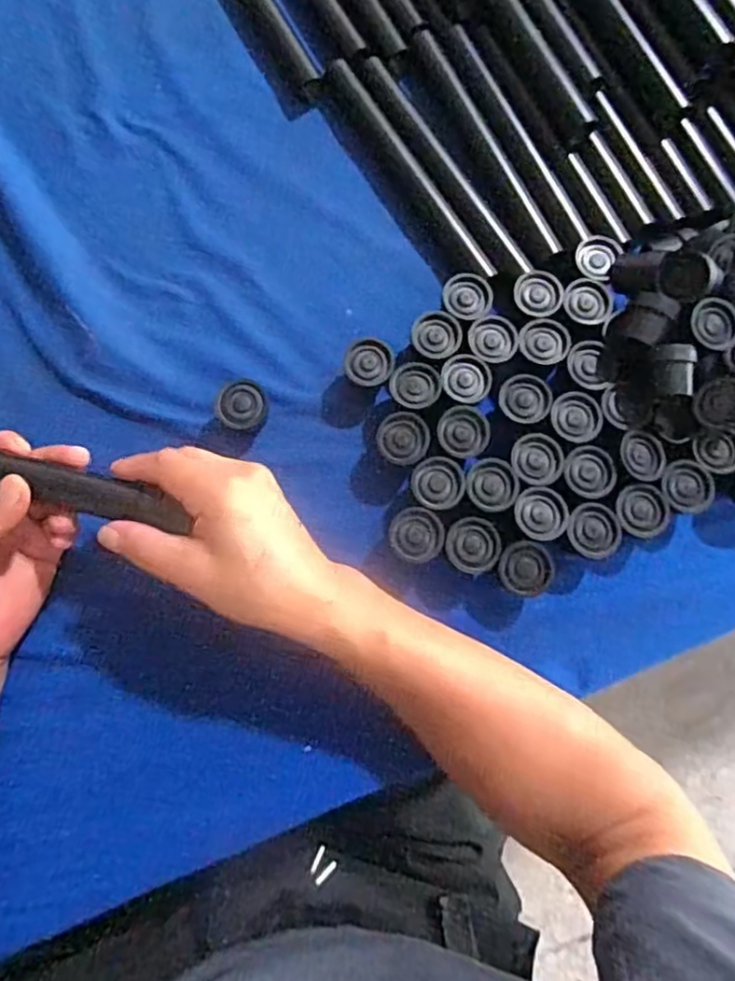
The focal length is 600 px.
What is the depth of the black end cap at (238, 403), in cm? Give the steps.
Edges: (214, 407), (268, 407)
Real size ~ 3.8 cm
Apparent size = 268 - 214 = 54 px
Distance from the camera = focal length * real size / apparent size = 600 * 3.8 / 54 = 42.2 cm
